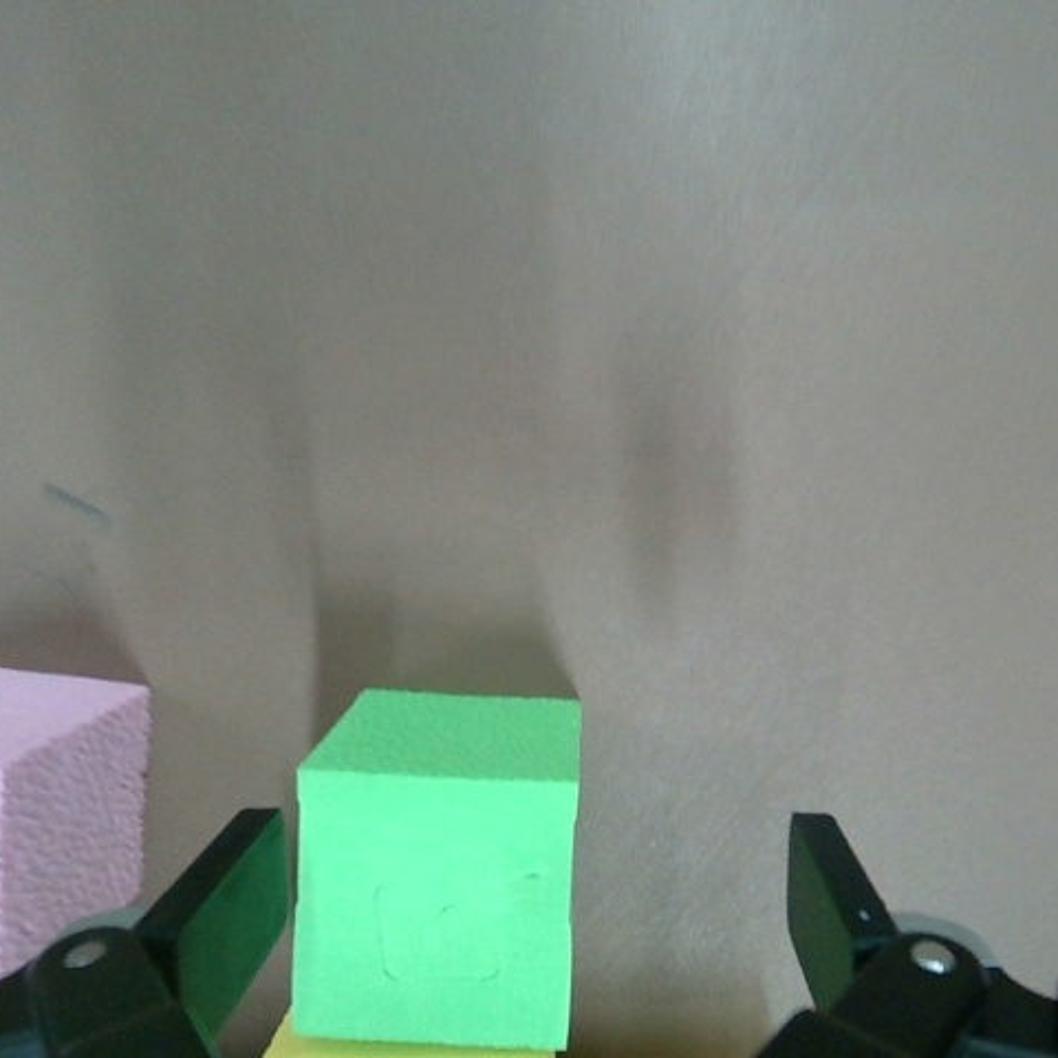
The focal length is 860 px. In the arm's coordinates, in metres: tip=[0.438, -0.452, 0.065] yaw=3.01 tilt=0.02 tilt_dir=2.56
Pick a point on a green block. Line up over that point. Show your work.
Green block: pixel (441, 893)
Spot straight below the gripper: (538, 853)
Error right in the image ≈ -0.019 m
Error up in the image ≈ -0.008 m
Image right, in the arm's axes = (cos(yaw), sin(yaw)) = (cos(3.01), sin(3.01)) = (-0.991, 0.131)
Image up, in the arm's axes = (-sin(yaw), cos(yaw)) = (-0.131, -0.991)
Move = error right × image right + error up × image up = -0.019 × (-0.991, 0.131) + (-0.008) × (-0.131, -0.991) = (0.020, 0.005) m
New position = tip + move = (0.438, -0.452) + (0.020, 0.005) = (0.458, -0.447) m
Distance to move = √(0.020² + 0.005²) = 0.021 m
Lined up to begin with (within 0.02 m)? 0.021 ≥ 0.02, so no
